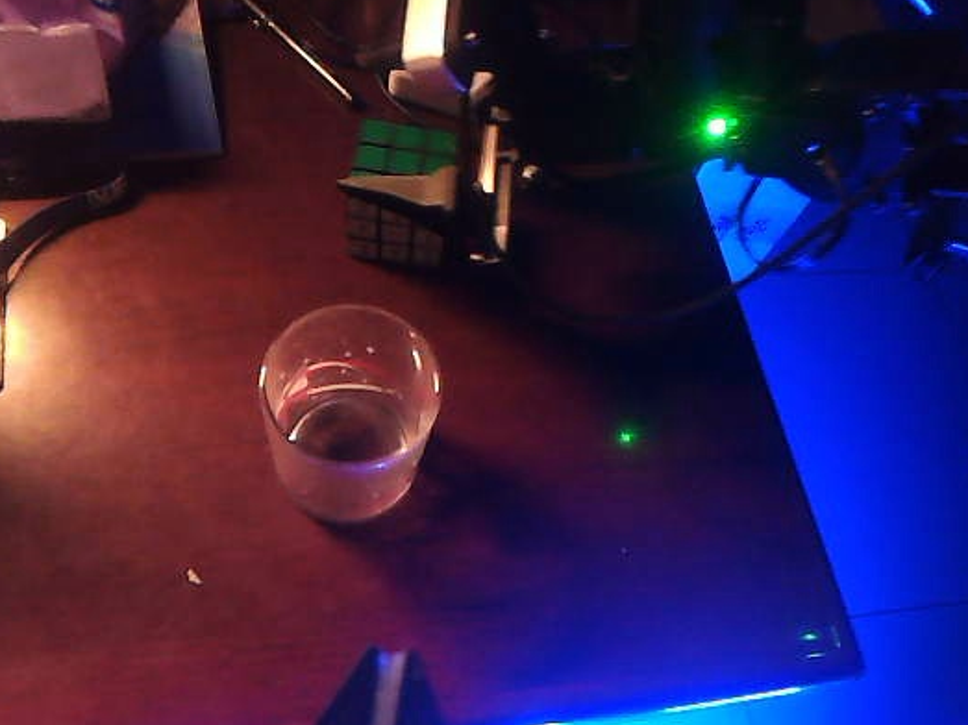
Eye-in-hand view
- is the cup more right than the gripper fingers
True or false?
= false
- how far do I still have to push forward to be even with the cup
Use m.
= 0.304
